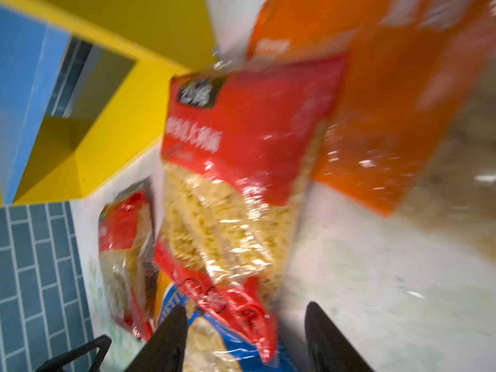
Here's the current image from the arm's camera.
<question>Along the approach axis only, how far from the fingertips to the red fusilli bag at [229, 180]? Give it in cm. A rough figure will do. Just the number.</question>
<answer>8</answer>
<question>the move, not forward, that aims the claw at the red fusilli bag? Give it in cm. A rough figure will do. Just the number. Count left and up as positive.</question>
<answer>(1, 3)</answer>
